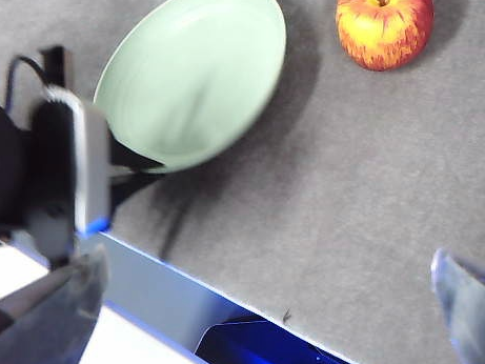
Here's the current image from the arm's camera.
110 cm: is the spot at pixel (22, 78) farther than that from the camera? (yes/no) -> no
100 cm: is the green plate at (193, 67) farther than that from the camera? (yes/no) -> no
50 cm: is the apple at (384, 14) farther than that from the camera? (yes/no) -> no
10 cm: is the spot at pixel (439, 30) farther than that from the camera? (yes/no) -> yes
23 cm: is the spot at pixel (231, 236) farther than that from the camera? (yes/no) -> yes
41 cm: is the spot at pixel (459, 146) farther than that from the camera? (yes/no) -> no
